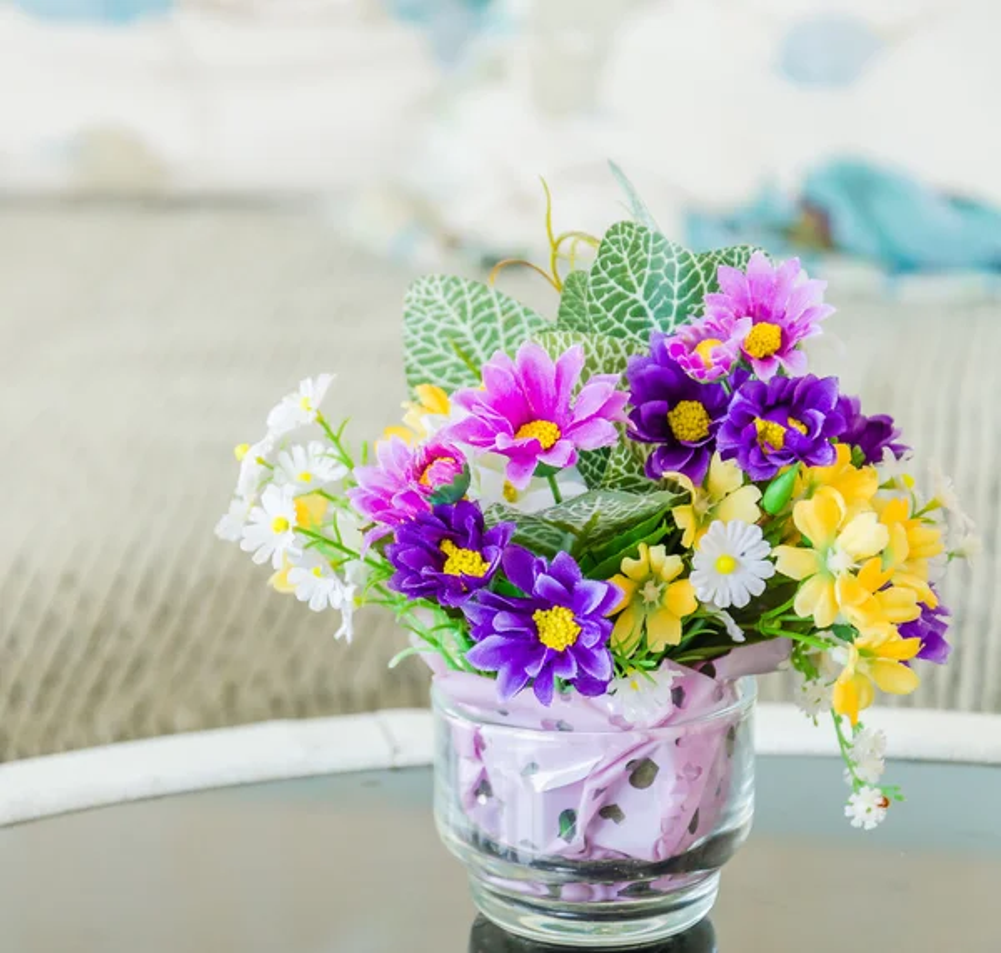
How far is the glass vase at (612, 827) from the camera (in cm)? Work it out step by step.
Opposite edges: (433, 811), (753, 811)
Physical size ≈ 8.3 cm
Apparent size = 753 − 433 = 320 px
Focal length ≈ 3350 px
Depth = focal length × physical size ÷ apparent size = 3350 × 8.3 ÷ 320 = 86.9 cm
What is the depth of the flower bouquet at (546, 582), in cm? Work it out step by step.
Opposite edges: (478, 281), (856, 827)
Physical size ≈ 16.8 cm
Apparent size = √((856 − 478)² + (827 − 281)²) = 664 px
Depth = focal length × physical size ÷ apparent size = 3350 × 16.8 ÷ 664 = 84.8 cm
